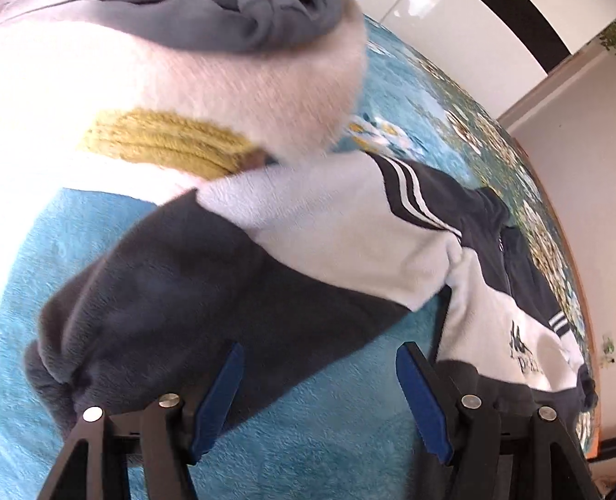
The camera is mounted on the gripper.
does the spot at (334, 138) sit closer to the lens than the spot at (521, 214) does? yes
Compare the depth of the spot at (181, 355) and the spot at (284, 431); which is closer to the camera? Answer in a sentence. That's the spot at (181, 355).
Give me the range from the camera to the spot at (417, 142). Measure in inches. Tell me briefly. Around 17.1 inches.
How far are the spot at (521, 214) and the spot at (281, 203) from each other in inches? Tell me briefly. Roughly 28.4 inches.
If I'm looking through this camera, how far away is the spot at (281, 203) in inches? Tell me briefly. Looks like 6.5 inches.
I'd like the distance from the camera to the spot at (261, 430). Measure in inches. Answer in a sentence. Its depth is about 5.6 inches.
